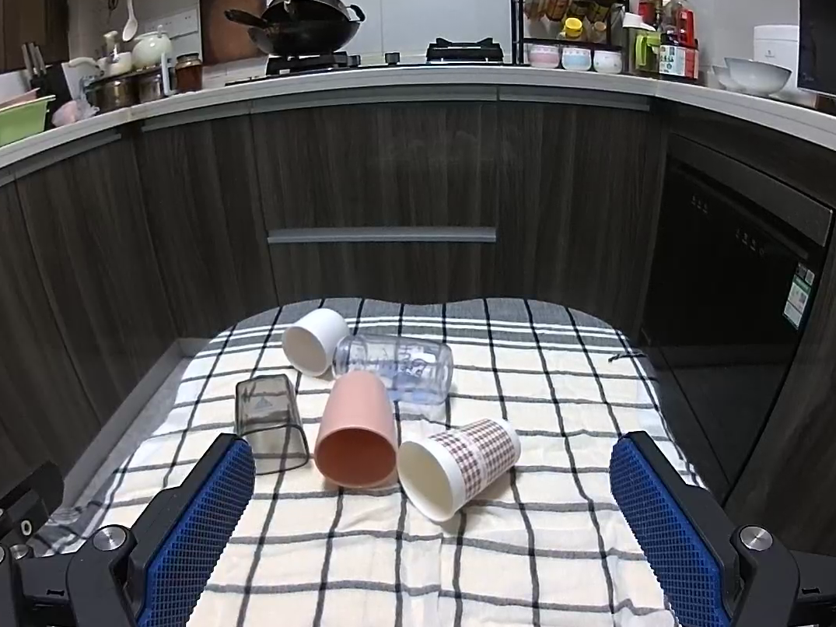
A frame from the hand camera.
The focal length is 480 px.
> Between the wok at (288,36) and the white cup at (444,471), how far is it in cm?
123.1
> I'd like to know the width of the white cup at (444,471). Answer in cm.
5.9
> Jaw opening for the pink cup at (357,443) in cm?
6.5
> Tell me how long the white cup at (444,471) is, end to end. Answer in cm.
10.8
